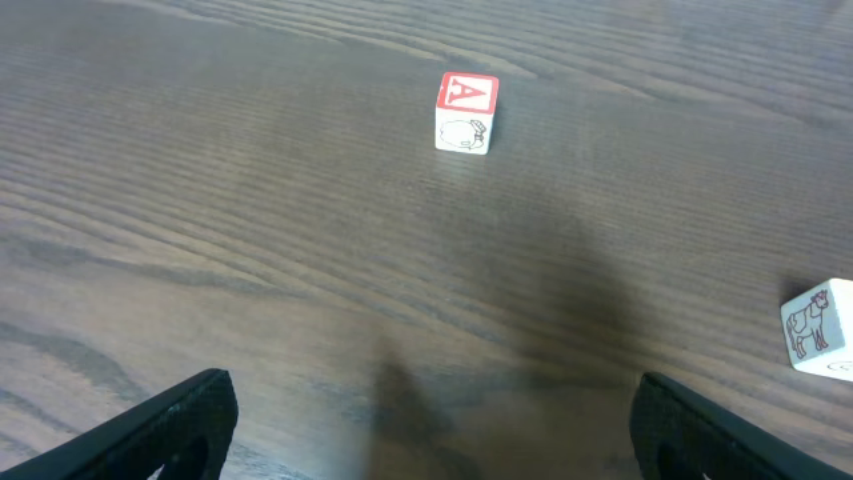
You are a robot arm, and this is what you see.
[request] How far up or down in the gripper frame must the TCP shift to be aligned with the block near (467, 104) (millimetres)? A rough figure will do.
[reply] Up by 37 millimetres
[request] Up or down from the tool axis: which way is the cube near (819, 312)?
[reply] Down
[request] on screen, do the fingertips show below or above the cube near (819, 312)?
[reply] Below
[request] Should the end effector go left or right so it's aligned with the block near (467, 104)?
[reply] Right
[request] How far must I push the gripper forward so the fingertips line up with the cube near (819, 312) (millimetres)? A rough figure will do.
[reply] 72 millimetres
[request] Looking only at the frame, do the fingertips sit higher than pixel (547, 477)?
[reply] Yes
